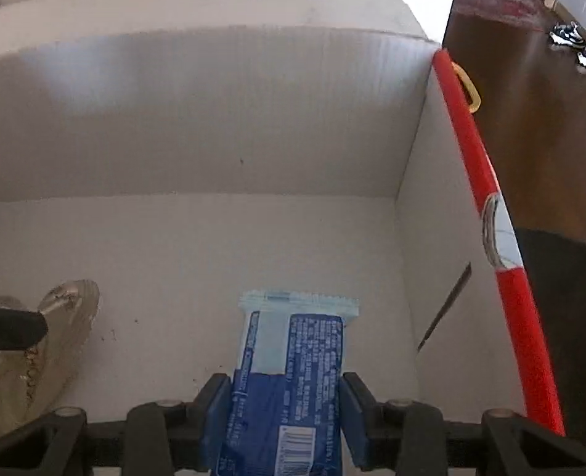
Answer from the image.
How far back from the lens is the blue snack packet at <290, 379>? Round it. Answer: 0.14 m.
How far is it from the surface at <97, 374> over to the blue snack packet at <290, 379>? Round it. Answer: 0.11 m.
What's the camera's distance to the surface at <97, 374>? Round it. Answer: 0.20 m.
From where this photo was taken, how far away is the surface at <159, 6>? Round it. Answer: 0.43 m.
